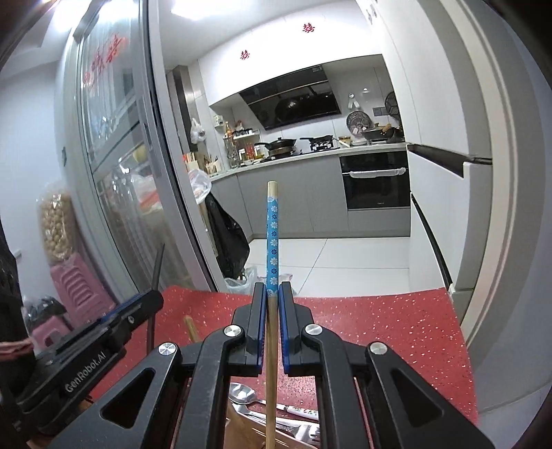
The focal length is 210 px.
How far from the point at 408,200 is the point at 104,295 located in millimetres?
2402

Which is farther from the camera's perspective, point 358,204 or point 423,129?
point 358,204

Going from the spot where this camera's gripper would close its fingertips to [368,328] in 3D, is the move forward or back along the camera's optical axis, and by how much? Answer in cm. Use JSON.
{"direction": "forward", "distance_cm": 19.0}

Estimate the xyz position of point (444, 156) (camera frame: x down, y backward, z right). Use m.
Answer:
(-0.197, -0.363, 0.427)

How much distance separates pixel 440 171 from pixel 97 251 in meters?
1.471

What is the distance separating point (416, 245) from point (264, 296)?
1097 millimetres

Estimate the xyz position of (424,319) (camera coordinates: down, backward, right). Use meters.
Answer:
(0.149, -0.284, 0.276)

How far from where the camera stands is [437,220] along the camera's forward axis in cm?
49.9

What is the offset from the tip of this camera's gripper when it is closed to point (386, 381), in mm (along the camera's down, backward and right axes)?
(9, 81, 35)

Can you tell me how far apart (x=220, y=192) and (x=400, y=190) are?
170.7 cm

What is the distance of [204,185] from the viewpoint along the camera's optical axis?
2.594 ft

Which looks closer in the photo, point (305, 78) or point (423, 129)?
point (423, 129)

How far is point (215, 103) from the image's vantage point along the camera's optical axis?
200.2 cm

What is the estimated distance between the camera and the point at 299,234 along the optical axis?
82.02 inches

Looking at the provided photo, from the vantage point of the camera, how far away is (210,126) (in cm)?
213.8

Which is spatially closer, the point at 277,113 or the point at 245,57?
the point at 245,57

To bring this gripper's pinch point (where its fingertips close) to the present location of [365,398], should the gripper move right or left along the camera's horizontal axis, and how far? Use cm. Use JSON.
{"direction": "right", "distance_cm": 3.3}

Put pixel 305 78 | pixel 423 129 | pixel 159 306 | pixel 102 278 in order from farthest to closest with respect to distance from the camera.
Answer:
pixel 305 78
pixel 102 278
pixel 423 129
pixel 159 306

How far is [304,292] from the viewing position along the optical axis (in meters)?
1.346

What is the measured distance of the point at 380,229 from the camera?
1671mm

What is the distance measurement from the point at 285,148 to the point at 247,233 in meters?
0.991

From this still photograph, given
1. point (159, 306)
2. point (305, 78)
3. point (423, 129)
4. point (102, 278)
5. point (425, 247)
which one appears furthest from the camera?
point (305, 78)

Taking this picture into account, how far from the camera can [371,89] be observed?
1.550m

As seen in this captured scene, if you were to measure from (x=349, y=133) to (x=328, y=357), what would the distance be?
2.250m

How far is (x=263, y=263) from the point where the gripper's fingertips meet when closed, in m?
1.744

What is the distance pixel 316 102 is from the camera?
72.47 inches

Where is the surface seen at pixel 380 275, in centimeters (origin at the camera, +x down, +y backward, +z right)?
(26.5, -128.2, 74.0)
